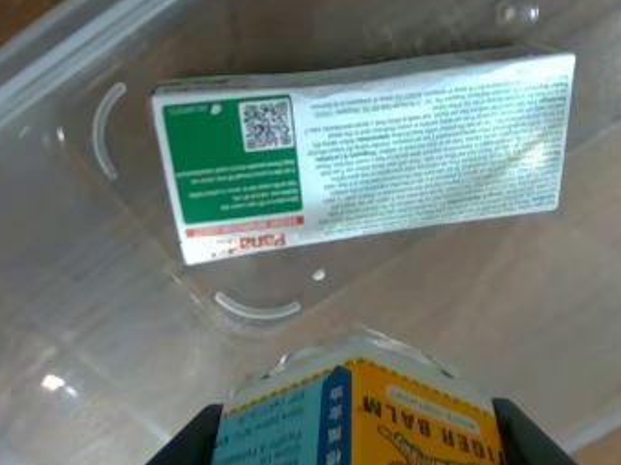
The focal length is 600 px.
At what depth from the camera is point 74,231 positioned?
0.208 m

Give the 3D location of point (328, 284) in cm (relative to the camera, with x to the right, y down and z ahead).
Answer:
(0.7, 2.0, 22.5)

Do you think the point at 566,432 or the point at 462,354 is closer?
the point at 462,354

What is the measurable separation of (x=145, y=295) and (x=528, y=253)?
14.5cm

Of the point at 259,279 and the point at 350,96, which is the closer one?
the point at 350,96

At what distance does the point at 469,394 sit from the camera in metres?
0.085

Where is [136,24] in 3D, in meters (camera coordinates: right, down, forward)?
(-0.052, -0.062, 0.182)

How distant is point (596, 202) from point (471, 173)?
7.4 cm

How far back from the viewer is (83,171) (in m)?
0.200

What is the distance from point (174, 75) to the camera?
0.189 m

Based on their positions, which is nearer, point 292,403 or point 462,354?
point 292,403

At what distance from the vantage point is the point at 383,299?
23.0cm

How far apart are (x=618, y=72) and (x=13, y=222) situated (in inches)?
8.37

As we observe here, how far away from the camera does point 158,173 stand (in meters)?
0.201

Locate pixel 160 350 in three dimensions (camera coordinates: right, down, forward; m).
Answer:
(-0.056, 0.044, 0.230)

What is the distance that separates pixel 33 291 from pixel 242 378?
82 millimetres

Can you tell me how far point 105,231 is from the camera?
8.23 inches

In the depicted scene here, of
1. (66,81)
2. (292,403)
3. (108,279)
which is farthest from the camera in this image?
(108,279)

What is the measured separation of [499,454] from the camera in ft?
0.261

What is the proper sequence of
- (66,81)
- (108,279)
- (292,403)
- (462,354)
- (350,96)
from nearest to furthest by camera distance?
(292,403)
(350,96)
(66,81)
(108,279)
(462,354)

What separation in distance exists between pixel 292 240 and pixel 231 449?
0.341 ft

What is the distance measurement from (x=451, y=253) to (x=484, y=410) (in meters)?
0.144

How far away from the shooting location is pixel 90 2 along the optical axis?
0.589ft
